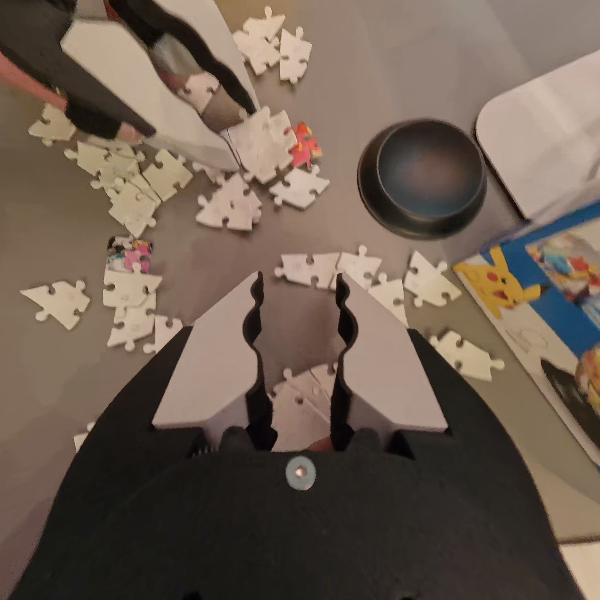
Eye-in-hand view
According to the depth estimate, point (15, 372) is 16.5 centimeters from the camera.
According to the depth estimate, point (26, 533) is 15.2 centimeters from the camera.
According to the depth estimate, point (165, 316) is 16.8 centimeters from the camera.
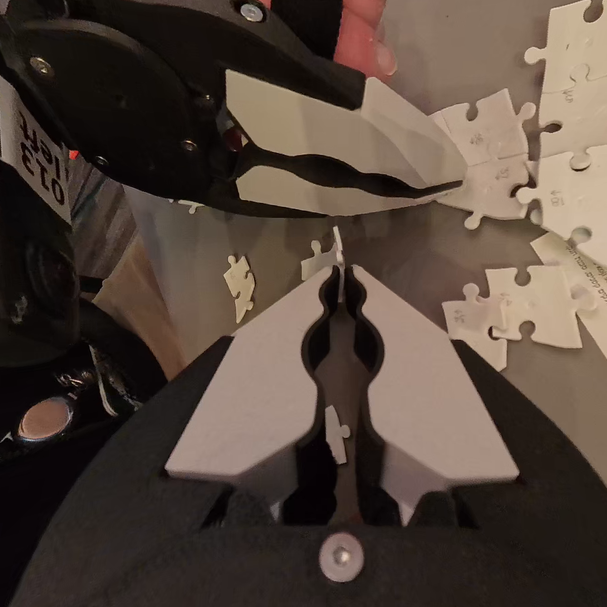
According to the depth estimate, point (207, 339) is 26.6 centimeters from the camera.
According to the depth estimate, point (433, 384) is 7.9 centimeters from the camera.
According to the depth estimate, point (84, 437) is 25.1 centimeters from the camera.
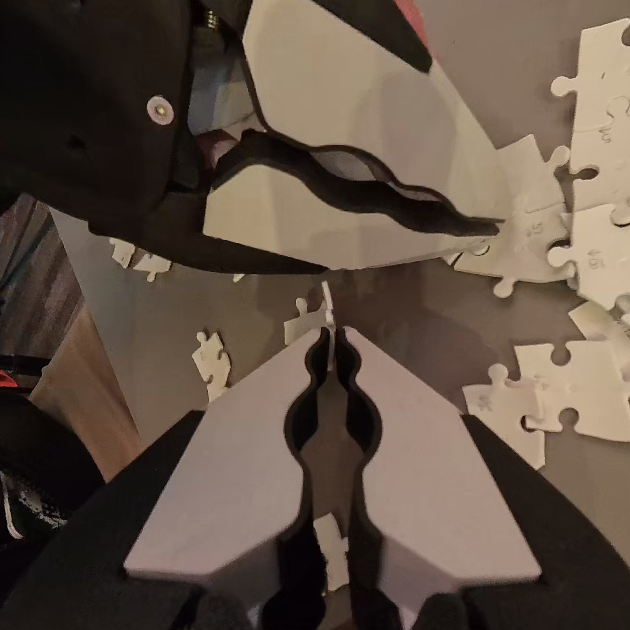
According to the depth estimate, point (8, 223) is 321.5 centimeters from the camera.
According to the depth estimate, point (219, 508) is 7.0 centimeters from the camera.
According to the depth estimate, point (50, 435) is 30.9 centimeters from the camera.
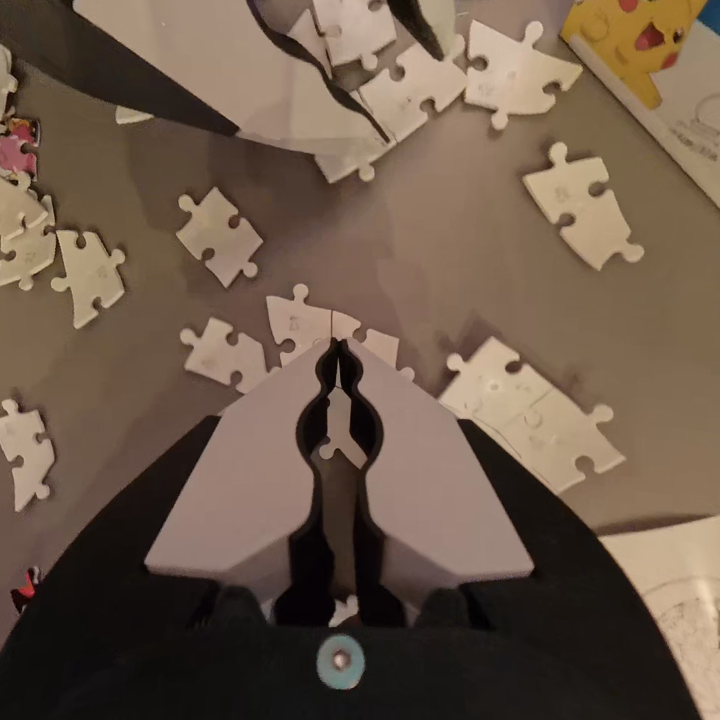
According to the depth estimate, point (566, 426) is 14.6 centimeters from the camera.
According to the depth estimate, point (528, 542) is 6.8 centimeters from the camera.
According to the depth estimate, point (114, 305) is 16.6 centimeters from the camera.
